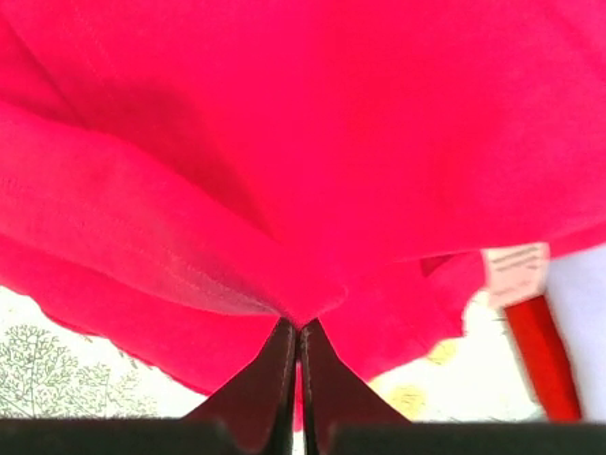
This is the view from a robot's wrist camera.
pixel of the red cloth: [344, 88]
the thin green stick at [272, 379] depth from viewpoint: not found
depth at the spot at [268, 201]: 23 centimeters
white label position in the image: [515, 272]
